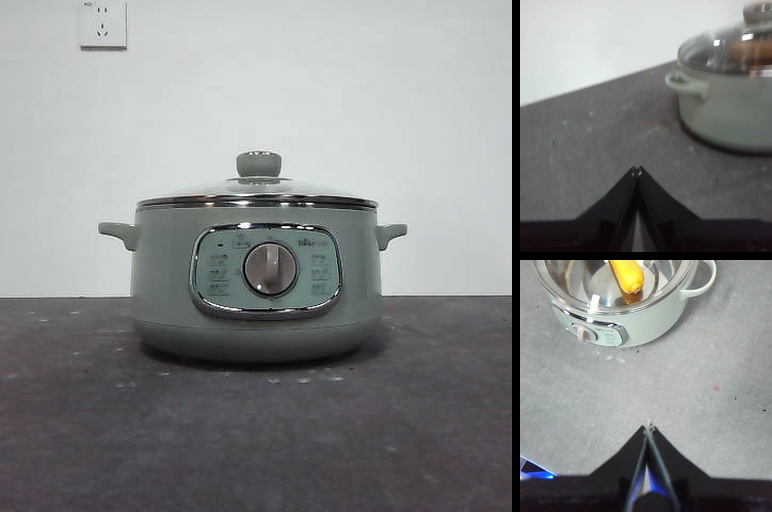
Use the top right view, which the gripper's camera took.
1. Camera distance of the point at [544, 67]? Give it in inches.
Looks like 26.6 in.
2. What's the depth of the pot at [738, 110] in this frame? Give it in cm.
I'd estimate 31.0 cm.
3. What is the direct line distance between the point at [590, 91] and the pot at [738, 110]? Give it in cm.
~47.9 cm
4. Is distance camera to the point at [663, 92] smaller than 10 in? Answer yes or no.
No.
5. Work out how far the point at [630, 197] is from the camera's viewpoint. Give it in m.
It's 0.101 m away.
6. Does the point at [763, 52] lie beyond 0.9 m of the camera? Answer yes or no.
No.
